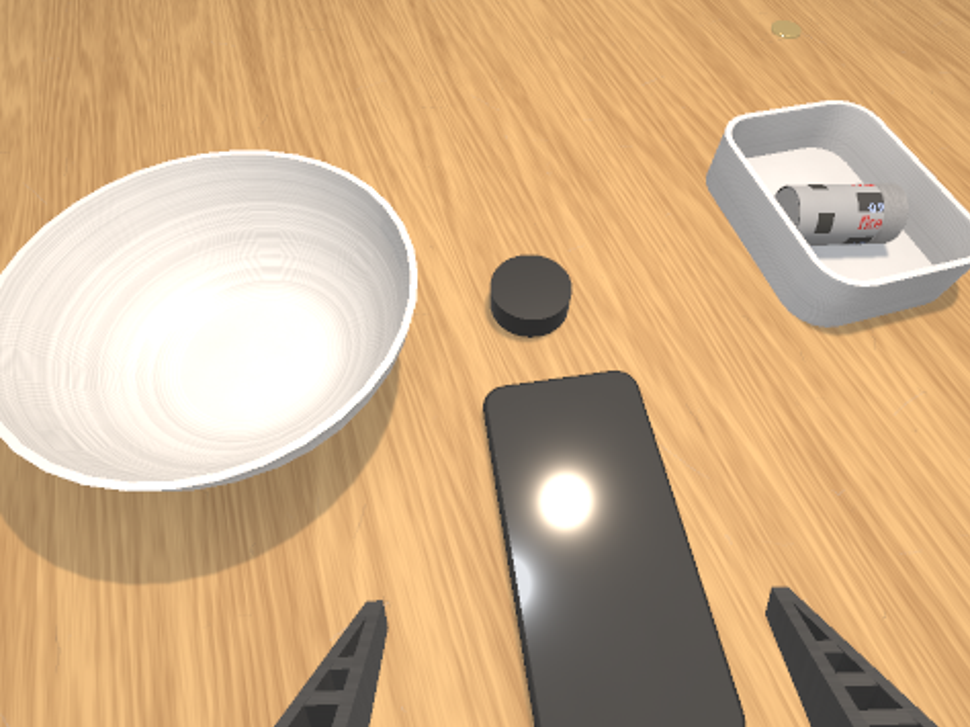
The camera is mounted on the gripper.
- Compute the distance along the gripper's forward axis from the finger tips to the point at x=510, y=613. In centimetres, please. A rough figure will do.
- About 7 cm.
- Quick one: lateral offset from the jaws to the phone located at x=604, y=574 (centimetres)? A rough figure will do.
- Right: 2 cm.
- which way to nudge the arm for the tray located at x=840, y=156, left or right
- Right.
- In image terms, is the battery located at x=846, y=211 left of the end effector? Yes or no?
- No.
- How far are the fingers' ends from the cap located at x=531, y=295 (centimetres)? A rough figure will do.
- About 18 cm.
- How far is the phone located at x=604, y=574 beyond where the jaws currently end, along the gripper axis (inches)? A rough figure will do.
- About 3 in.
